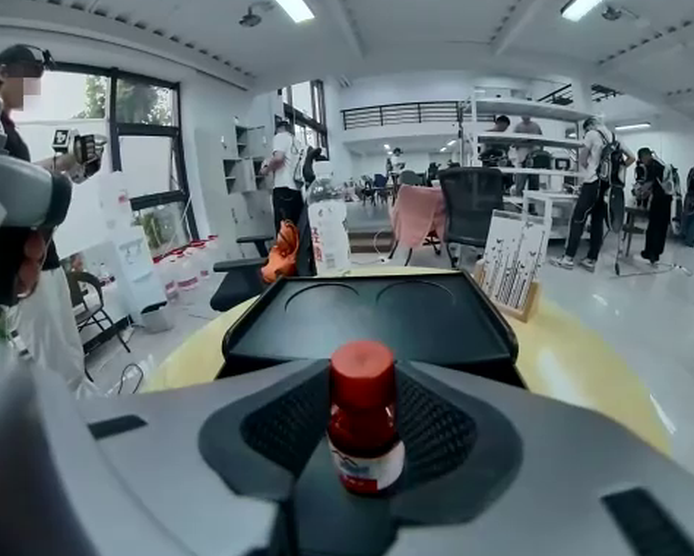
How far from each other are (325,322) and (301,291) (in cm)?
7.1

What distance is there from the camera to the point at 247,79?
8.403 feet

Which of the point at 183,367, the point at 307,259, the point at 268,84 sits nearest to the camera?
the point at 183,367

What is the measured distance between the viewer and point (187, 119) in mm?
2047

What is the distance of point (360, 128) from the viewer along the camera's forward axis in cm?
451.7

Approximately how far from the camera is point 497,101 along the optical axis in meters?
1.705

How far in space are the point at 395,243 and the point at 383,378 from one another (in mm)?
2655

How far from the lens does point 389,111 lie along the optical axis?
13.698ft

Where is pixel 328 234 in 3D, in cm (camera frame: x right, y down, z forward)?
(-3.0, -6.6, 33.7)

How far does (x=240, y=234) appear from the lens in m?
2.667

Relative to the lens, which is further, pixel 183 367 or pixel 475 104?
pixel 475 104

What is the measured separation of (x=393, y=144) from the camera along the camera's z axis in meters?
4.518

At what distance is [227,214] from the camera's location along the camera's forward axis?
2.482 metres

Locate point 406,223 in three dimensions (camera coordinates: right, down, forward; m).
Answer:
(0.540, -0.494, 1.903)

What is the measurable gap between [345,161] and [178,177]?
12.112 ft

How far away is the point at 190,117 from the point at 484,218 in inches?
132.82

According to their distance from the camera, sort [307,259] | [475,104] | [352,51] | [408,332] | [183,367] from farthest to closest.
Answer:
[352,51]
[475,104]
[307,259]
[183,367]
[408,332]

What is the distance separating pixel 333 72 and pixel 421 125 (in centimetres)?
265.6

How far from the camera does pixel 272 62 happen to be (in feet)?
7.491

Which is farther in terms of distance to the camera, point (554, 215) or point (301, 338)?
point (554, 215)

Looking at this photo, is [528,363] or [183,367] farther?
[183,367]

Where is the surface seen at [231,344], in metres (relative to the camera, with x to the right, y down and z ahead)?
(-0.103, 0.060, 0.186)

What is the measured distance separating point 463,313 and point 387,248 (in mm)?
2590
